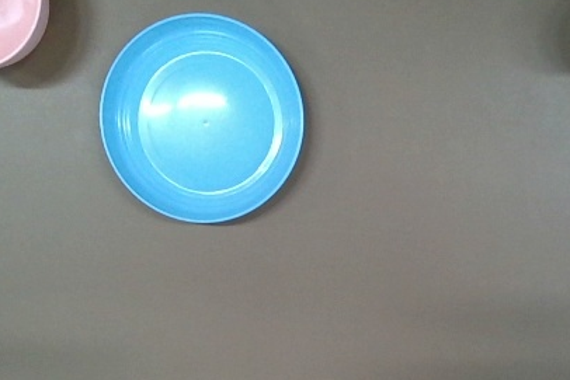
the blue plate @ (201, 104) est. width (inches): 7.8
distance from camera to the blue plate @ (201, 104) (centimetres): 54.2
